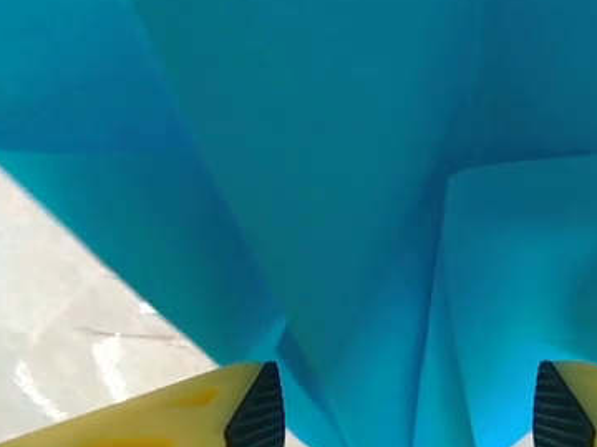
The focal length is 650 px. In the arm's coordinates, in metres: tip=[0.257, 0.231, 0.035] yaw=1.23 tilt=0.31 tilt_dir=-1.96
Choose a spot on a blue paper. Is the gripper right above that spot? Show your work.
Blue paper: pixel (422, 63)
Spot straight below the gripper: (437, 321)
Gap right in the picture ~ -0.003 m
Gap up in the picture ~ 0.044 m
Picture right, in the arm's axes = (cos(yaw), sin(yaw)) = (cos(1.23), sin(1.23)) = (0.334, 0.942)
Picture up, in the arm's axes = (-sin(yaw), cos(yaw)) = (-0.942, 0.334)
Move = gap right * picture right + gap up * picture up = -0.003 * (0.334, 0.942) + 0.044 * (-0.942, 0.334) = (-0.042, 0.012) m
New position = tip + move = (0.257, 0.231) + (-0.042, 0.012) = (0.215, 0.243) m
Length of the move = sqrt((-0.042)**2 + 0.012**2) = 0.044 m
Lined up (within 0.02 m)? 0.044 >= 0.02, so no
